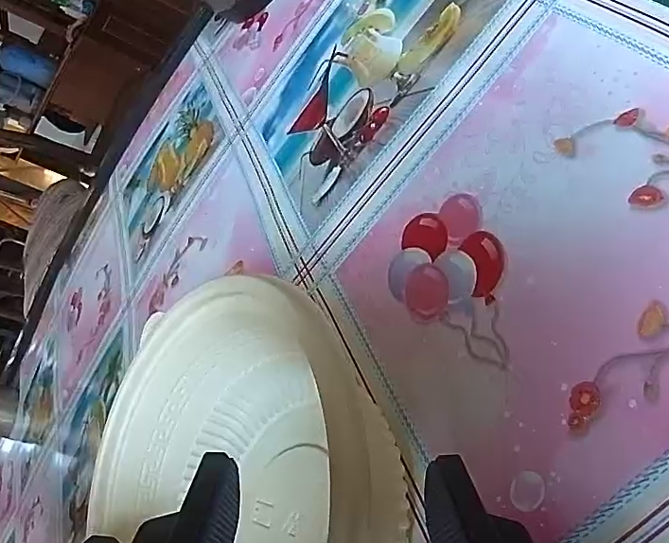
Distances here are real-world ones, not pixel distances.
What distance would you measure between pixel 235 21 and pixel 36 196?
3.19 meters

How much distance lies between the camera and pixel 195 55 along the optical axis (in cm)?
48.3

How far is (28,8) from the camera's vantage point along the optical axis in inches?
102.34

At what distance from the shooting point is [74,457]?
37.6 cm

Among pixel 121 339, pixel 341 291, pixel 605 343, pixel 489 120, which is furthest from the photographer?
pixel 121 339

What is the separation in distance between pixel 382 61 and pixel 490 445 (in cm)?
17.3

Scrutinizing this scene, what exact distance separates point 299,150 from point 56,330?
378 mm

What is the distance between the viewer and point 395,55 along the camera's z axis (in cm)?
23.8

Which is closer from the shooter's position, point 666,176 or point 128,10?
point 666,176

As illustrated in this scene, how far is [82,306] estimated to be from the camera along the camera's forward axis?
0.47 metres

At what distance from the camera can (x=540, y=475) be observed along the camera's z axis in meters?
0.13

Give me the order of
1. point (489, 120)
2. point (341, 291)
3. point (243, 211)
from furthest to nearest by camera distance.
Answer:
point (243, 211), point (341, 291), point (489, 120)

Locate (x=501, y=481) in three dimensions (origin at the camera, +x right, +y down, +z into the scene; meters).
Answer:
(0.042, 0.051, 0.133)

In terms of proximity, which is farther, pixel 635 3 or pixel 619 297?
pixel 635 3

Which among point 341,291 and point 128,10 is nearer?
point 341,291

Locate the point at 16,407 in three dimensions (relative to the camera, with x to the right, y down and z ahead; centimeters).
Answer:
(-37.5, 15.4, 60.1)

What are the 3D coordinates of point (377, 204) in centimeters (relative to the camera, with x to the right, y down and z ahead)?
(1.5, -2.4, 21.0)

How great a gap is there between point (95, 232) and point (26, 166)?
299.5 cm

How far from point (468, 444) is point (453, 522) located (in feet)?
0.17

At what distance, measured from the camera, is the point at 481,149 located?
7.10 inches

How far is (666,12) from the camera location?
140 mm

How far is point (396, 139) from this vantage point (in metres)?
0.22

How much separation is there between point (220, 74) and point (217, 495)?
1.193 feet
